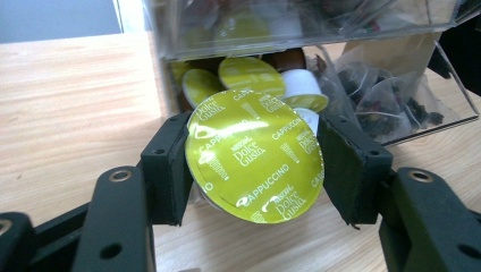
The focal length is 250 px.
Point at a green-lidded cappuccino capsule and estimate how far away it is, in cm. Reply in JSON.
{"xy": [254, 155], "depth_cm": 7.6}
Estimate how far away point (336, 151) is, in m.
0.077
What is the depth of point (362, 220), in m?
0.068
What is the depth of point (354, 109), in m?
0.228
